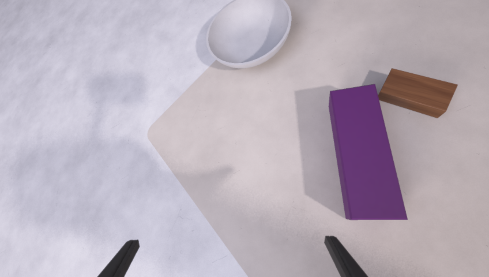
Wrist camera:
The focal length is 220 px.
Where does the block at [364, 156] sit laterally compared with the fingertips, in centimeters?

11.1 cm to the right

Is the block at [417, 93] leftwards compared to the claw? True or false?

false

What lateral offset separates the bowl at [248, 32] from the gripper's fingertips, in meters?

0.022 m to the right

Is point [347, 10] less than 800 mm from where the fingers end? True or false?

true

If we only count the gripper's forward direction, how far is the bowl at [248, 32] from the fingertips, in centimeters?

24.5 cm

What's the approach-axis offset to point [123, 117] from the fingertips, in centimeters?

24.2 cm

